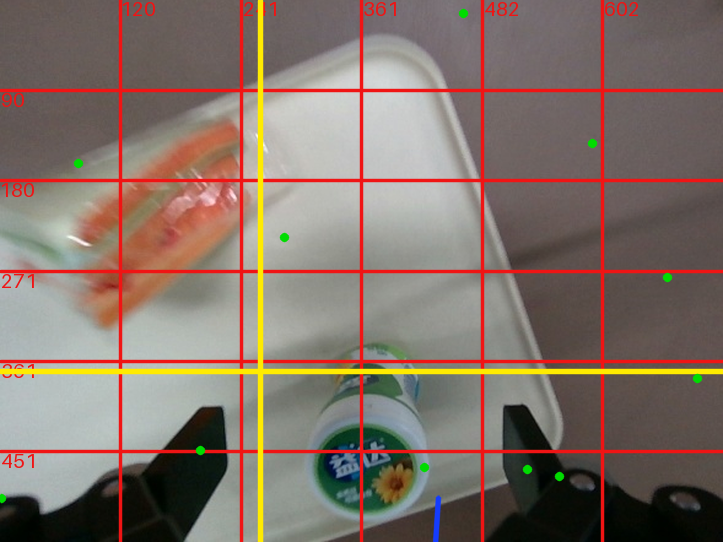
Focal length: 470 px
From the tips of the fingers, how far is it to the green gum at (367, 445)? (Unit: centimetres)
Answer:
approx 3.0 cm
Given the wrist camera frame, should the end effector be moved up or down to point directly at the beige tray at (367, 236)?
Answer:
Shift up, then it points at the beige tray at (367, 236).
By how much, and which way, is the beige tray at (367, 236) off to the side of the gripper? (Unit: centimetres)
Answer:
Estimate: 0.8 cm to the left.
